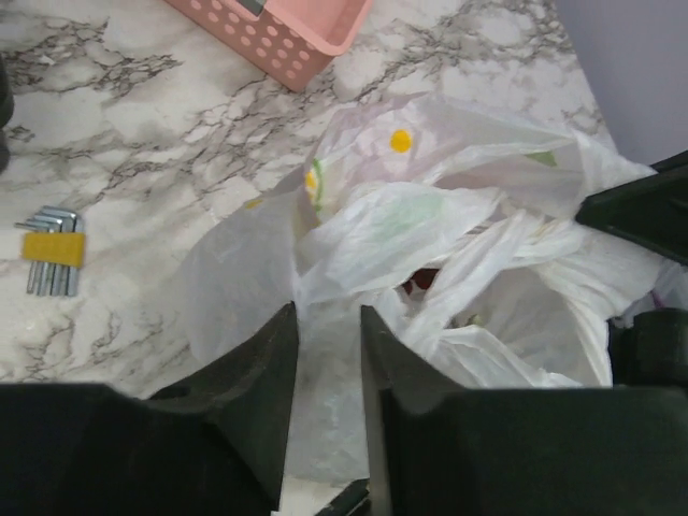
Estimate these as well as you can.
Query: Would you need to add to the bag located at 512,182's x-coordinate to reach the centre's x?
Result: no
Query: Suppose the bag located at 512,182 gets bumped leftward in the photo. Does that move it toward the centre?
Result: yes
